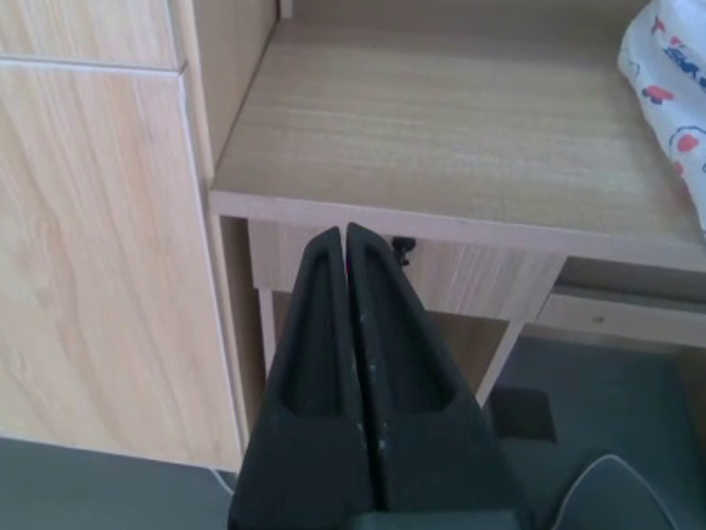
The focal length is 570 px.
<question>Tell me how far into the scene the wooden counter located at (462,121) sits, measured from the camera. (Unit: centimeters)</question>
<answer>58.1 cm</answer>
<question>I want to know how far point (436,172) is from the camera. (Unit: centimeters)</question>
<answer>53.0 cm</answer>
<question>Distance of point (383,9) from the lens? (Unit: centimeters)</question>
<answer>71.2 cm</answer>
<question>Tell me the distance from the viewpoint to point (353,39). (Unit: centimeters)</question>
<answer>66.4 cm</answer>
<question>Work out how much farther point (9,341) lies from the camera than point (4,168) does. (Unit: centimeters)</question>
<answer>19.9 cm</answer>
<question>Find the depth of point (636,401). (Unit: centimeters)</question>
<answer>119.9 cm</answer>
